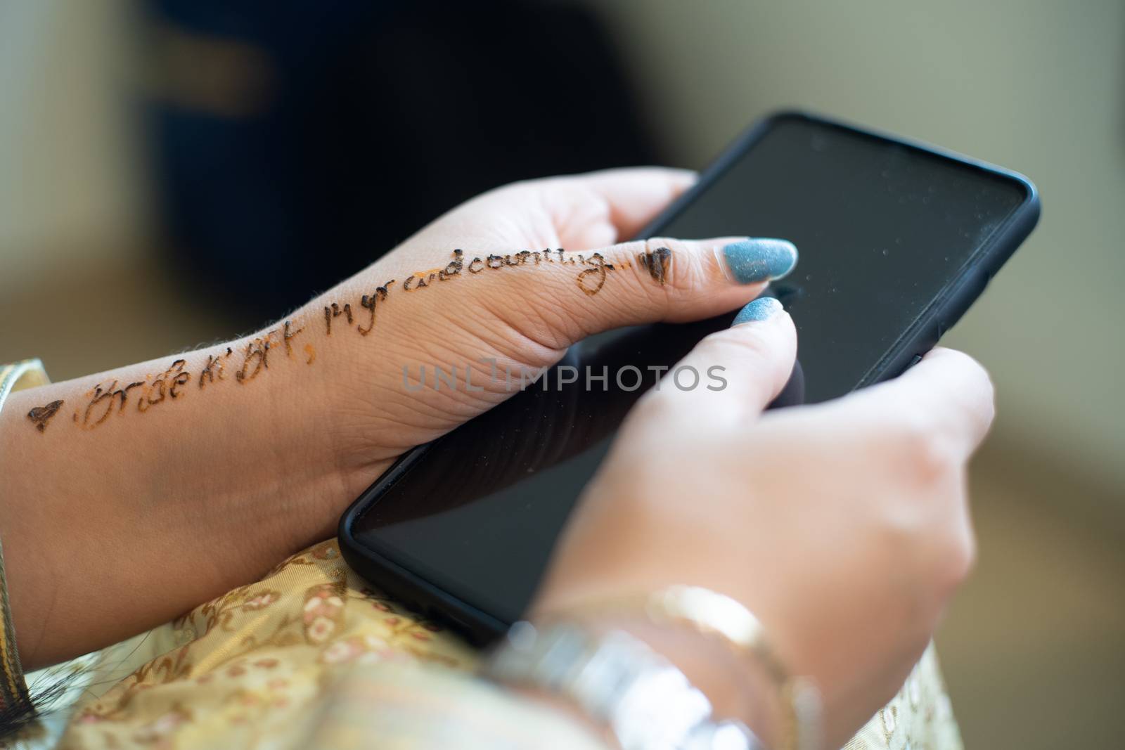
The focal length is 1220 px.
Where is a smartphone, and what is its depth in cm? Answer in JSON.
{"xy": [835, 298], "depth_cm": 25.7}
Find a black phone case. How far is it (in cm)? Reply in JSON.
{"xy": [879, 370], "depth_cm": 24.1}
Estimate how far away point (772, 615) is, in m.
0.177
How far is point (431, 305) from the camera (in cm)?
24.7
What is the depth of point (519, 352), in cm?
24.6
